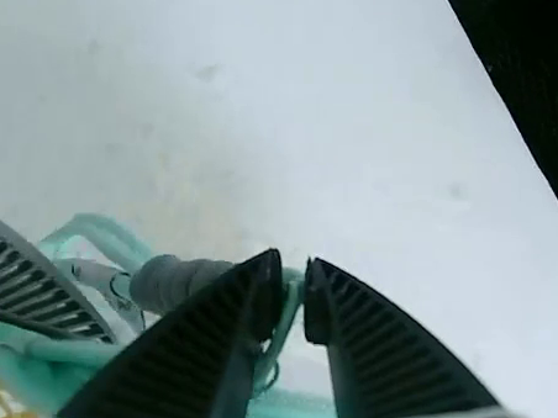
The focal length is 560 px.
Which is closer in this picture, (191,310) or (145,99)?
(191,310)

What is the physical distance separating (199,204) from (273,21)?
0.494ft

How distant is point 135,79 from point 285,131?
0.352 feet

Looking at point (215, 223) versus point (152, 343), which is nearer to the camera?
point (152, 343)

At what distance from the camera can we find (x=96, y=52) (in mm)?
369

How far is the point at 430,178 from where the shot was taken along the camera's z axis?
1.450 ft

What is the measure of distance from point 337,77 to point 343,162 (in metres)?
0.068

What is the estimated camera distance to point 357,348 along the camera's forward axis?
9.9cm

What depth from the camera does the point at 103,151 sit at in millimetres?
357

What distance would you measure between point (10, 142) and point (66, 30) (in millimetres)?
82

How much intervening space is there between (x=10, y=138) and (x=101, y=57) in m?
0.077

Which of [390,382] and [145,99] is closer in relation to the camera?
[390,382]

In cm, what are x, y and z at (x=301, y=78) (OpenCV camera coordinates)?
(1.7, -9.8, 41.3)

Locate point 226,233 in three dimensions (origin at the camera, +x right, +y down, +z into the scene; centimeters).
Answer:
(-3.5, 1.6, 37.4)

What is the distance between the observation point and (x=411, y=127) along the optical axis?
1.450ft

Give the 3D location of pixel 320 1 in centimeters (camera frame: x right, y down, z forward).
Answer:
(3.2, -16.3, 42.9)

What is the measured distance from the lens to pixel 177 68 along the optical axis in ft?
1.257

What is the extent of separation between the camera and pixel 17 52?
35.1cm

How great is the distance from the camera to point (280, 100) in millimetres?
403

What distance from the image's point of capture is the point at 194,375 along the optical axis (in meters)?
0.092

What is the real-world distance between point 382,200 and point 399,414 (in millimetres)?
346
